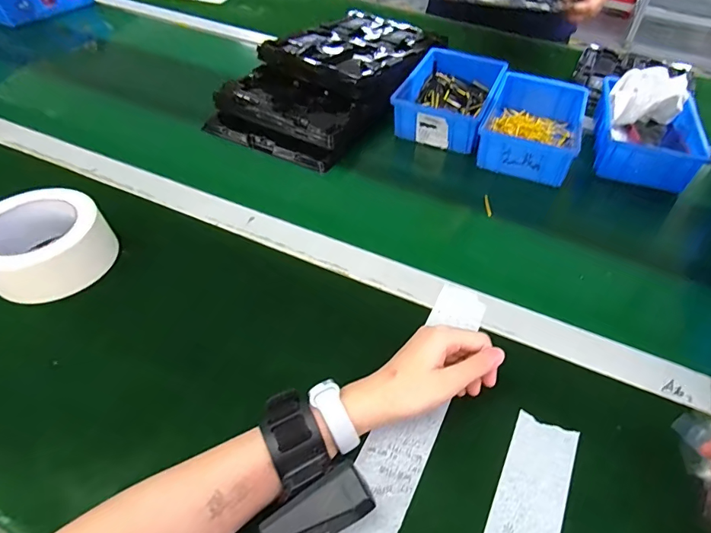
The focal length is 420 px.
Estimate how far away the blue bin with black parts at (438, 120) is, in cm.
69.7
